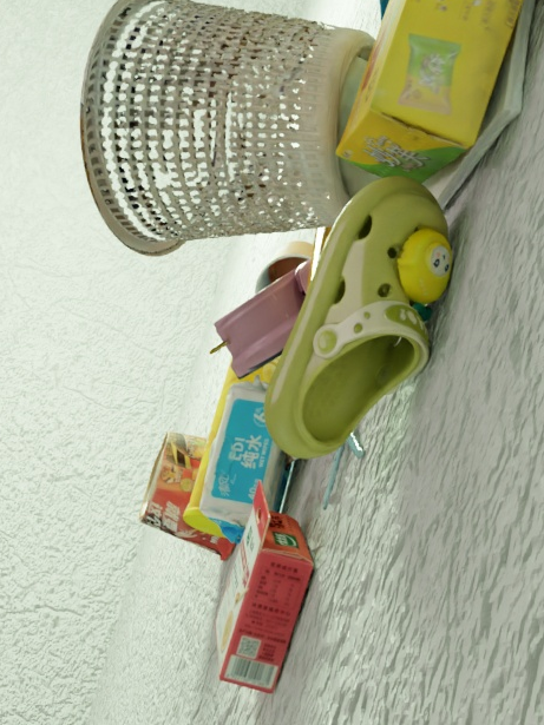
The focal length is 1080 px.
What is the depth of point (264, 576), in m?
0.807
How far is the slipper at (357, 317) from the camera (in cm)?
67.4
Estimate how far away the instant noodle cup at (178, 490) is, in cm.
123.5
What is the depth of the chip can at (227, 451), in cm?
115.9
